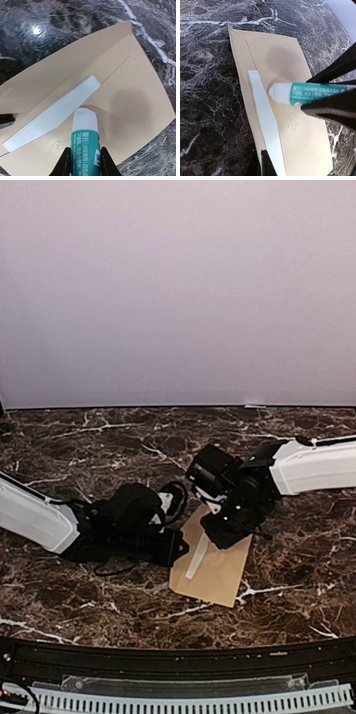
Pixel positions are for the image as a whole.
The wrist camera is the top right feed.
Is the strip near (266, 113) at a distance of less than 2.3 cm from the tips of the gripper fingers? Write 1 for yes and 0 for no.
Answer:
0
